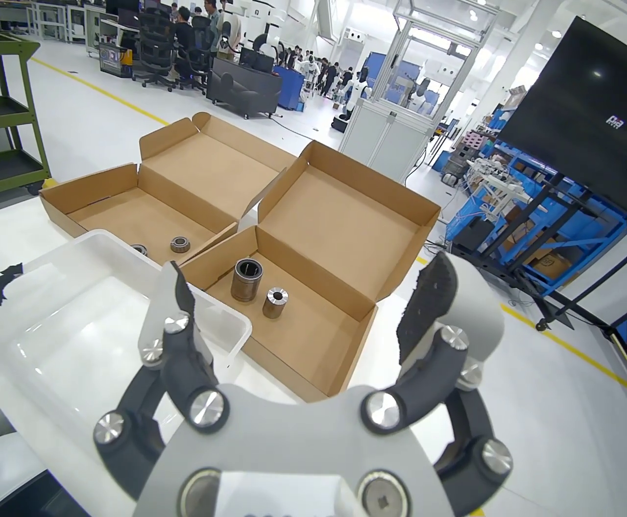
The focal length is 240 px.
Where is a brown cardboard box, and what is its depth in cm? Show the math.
Pixel: (338, 236)
Edges: (248, 355), (354, 161)
Apparent span = sqrt((354 - 248)**2 + (355 - 161)**2) = 221 px
Actual span ~ 43.8 cm
Distance = focal length * actual span / apparent span = 240 * 43.8 / 221 = 47.6 cm
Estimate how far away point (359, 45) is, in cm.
529.6
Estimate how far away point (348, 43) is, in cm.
538.7
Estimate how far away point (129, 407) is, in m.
0.070
